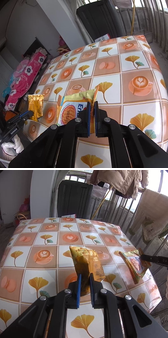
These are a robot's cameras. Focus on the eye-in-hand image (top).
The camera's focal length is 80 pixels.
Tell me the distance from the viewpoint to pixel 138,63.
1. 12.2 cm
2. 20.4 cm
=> 2. 20.4 cm
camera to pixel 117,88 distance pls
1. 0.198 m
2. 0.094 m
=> 1. 0.198 m
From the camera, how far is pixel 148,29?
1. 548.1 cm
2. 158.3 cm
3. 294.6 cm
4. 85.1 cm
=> 4. 85.1 cm
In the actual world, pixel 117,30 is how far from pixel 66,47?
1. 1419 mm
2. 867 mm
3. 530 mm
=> 2. 867 mm
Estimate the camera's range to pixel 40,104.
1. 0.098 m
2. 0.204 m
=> 2. 0.204 m
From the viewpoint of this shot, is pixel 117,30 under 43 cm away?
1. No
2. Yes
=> 1. No
